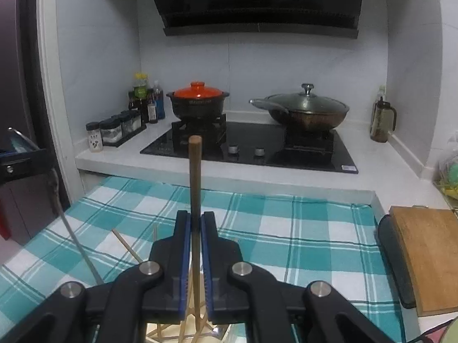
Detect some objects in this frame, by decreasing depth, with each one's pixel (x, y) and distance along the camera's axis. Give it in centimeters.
1. spice jar: [136, 122], 113.3 cm
2. spice jar: [125, 117], 104.5 cm
3. spice jar: [111, 130], 96.7 cm
4. black pot with orange lid: [197, 101], 91.8 cm
5. spice jar: [94, 136], 91.6 cm
6. black gas stove: [257, 144], 91.6 cm

